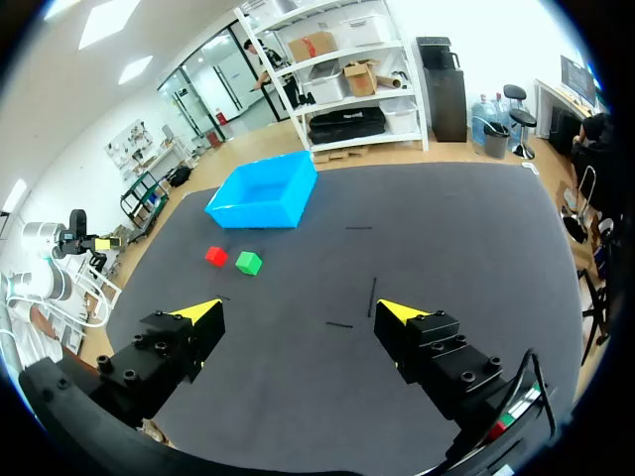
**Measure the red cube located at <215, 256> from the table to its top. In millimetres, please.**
Approximately 28 millimetres

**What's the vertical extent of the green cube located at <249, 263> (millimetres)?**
Approximately 28 millimetres

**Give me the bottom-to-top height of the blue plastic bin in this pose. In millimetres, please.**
Approximately 72 millimetres

